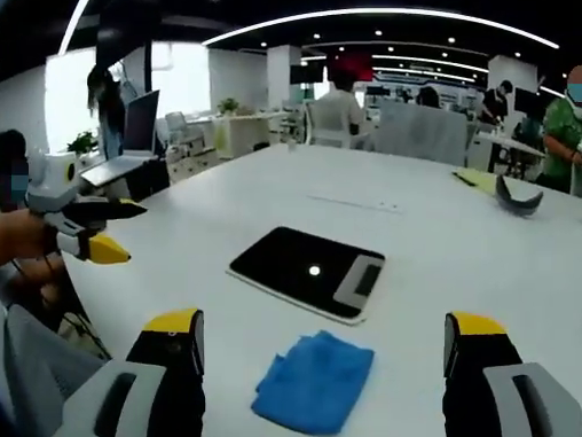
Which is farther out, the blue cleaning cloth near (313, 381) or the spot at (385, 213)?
spot at (385, 213)
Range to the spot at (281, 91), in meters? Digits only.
5.543
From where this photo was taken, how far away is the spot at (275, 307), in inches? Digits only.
12.6
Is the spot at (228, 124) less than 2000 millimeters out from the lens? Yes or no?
No.
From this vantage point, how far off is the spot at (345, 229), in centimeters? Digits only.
49.0
